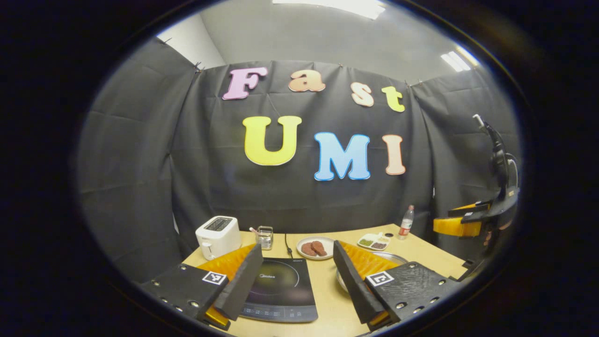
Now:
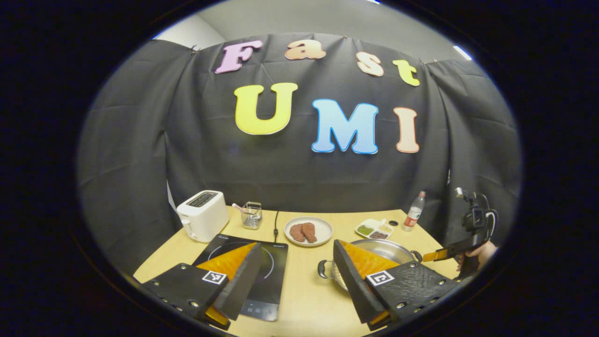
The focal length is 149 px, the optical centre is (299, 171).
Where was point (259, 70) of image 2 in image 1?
[265, 101]
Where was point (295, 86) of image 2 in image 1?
[299, 120]
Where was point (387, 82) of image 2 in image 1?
[376, 111]
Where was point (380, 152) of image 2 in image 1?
[372, 177]
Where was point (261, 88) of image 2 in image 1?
[268, 120]
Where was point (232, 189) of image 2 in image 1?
[240, 215]
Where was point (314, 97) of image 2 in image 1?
[315, 129]
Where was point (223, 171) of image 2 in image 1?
[231, 197]
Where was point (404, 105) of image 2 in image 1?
[391, 132]
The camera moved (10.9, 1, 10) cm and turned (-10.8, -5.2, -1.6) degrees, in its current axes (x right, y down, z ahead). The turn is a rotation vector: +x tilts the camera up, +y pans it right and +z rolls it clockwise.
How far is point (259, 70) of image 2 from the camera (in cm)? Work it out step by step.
In image 1: (265, 101)
Lens distortion: too large to triangulate
Depth ≈ 67.9 cm
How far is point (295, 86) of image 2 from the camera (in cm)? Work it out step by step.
In image 1: (299, 120)
Lens distortion: too large to triangulate
Depth ≈ 70.2 cm
